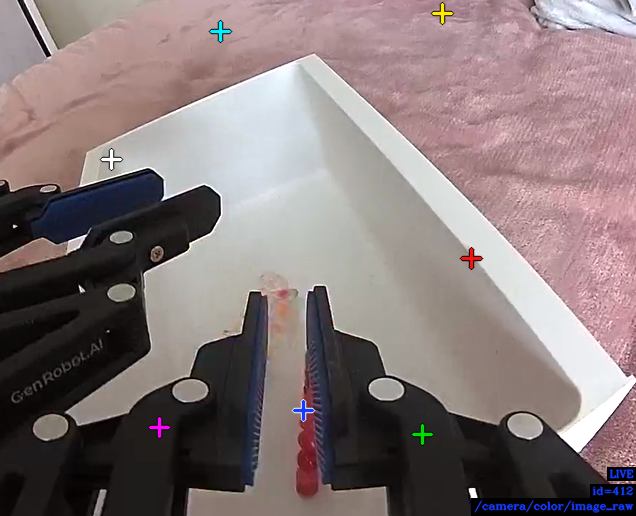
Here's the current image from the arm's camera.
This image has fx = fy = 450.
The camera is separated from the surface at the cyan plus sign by 57.7 cm.
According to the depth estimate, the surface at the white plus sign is 29.8 cm from the camera.
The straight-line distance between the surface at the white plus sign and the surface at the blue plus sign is 21.8 cm.
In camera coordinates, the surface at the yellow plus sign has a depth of 51.7 cm.
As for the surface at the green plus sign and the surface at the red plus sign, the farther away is the surface at the red plus sign.
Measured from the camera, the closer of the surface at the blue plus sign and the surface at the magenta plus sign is the surface at the magenta plus sign.
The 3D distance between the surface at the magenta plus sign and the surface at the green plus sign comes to 4.4 cm.
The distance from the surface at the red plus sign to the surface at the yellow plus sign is 49.6 cm.
